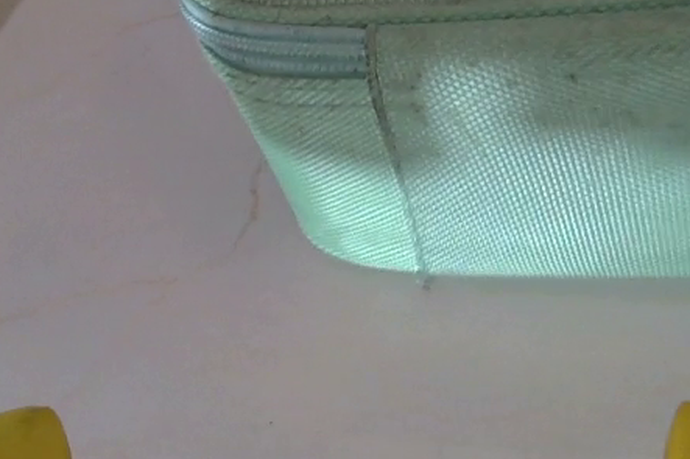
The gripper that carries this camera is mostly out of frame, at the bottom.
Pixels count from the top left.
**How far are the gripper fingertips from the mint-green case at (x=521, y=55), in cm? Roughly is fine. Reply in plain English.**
7 centimetres away.

